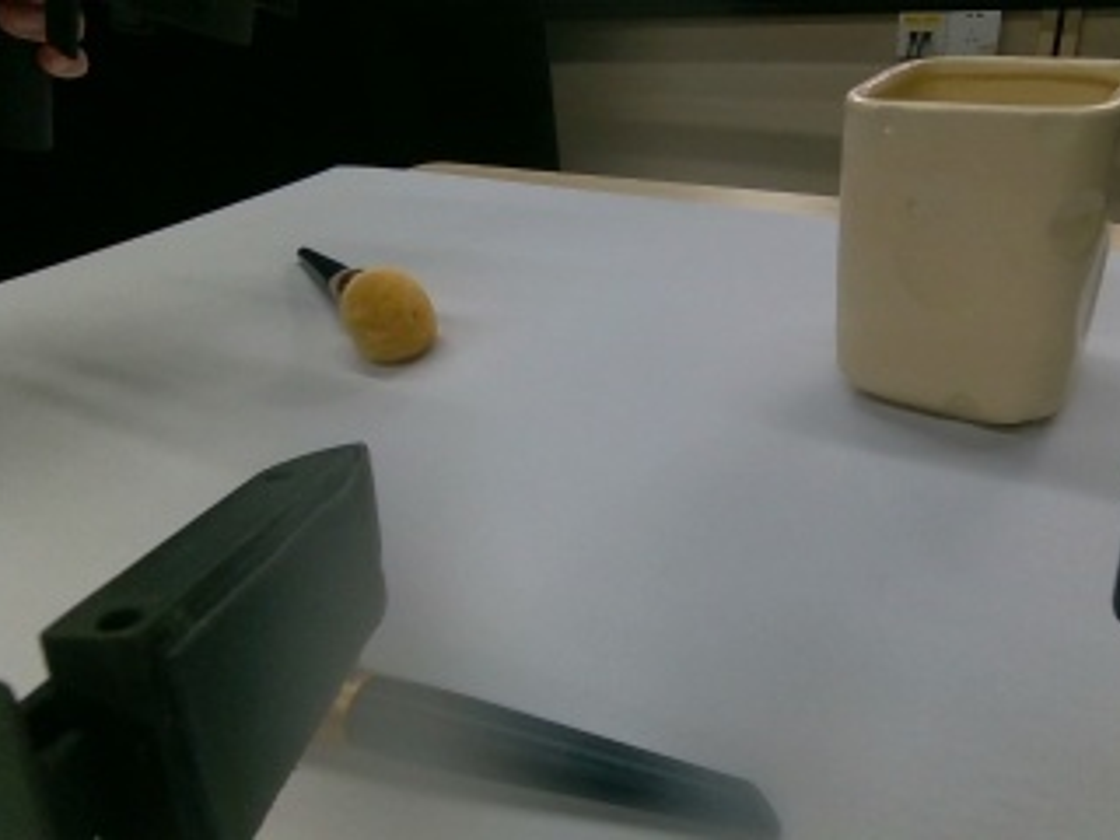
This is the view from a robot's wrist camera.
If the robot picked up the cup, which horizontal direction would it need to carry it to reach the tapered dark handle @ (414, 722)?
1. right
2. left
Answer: 2.
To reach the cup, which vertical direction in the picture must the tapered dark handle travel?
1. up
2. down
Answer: 1.
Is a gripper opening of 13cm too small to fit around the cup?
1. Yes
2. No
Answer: 2.
